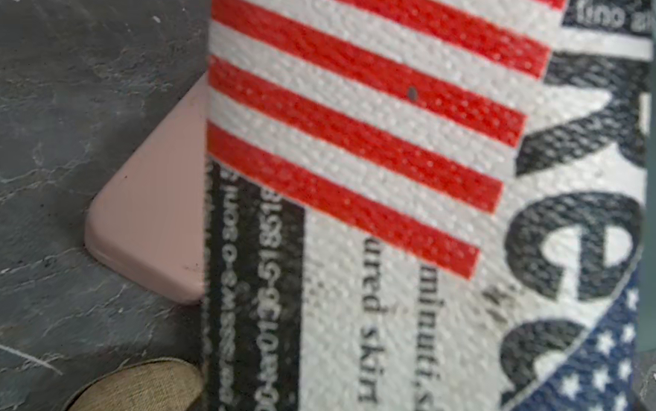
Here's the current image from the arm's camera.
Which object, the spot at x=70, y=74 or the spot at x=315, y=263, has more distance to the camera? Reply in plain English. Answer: Comparing how far the spot at x=70, y=74 and the spot at x=315, y=263 are from the camera, the farther is the spot at x=70, y=74.
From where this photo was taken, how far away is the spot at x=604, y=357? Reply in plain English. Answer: The z-distance from the camera to the spot at x=604, y=357 is 6.0 cm.
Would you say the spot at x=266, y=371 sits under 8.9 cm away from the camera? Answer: Yes
